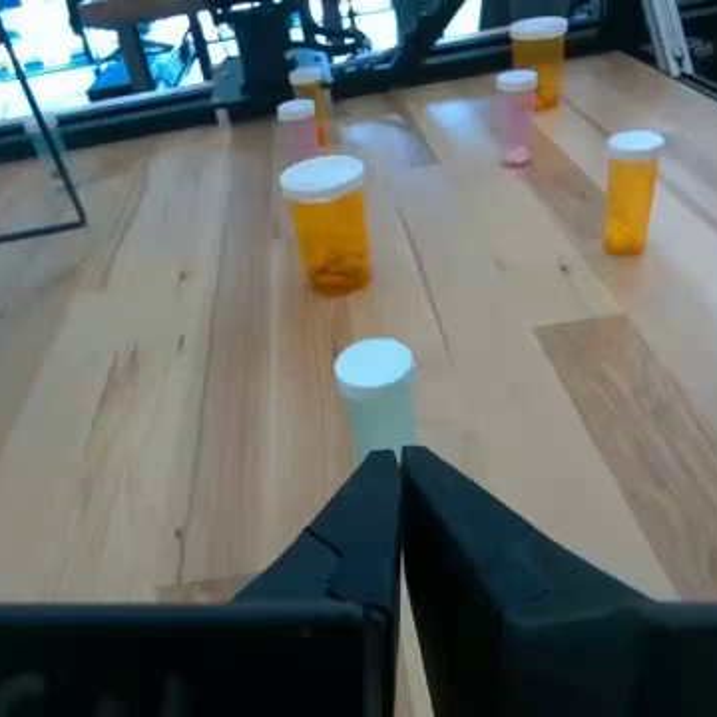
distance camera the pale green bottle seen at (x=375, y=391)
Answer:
21.0 cm, roughly.
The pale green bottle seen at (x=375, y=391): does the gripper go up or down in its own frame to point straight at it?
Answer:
Go down.
